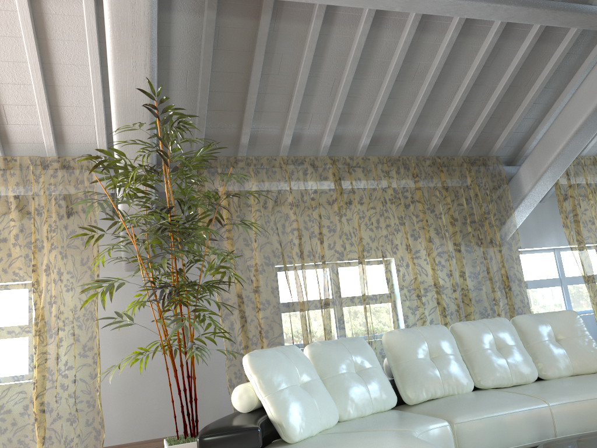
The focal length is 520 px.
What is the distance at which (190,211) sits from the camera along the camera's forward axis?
148 inches

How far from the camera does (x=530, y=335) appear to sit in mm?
3313

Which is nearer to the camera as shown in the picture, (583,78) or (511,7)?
(511,7)

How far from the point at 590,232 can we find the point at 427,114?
313 inches

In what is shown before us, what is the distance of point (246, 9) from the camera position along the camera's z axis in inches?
158

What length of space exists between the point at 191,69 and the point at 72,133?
1.22 metres

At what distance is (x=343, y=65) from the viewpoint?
4616mm

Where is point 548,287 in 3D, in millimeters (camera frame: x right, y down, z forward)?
(3348, 848, 6929)

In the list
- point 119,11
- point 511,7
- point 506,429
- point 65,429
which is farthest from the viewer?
point 65,429

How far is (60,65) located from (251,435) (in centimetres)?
333

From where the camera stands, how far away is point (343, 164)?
10943 mm

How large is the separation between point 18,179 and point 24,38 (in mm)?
8464

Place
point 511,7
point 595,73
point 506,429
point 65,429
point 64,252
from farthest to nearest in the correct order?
point 64,252
point 65,429
point 595,73
point 511,7
point 506,429

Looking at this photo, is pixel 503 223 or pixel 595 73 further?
pixel 503 223

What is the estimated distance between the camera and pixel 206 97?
176 inches

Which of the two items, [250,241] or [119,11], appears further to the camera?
[250,241]

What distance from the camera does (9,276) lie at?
36.2ft

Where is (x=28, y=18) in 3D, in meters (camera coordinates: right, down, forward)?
(-1.89, -1.44, 3.62)

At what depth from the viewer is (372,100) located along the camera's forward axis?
5013mm

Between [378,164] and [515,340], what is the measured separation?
25.7 feet

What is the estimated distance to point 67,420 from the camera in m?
10.1

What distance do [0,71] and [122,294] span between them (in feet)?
7.62

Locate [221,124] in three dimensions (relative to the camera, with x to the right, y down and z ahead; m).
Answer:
(-0.72, -0.93, 4.82)
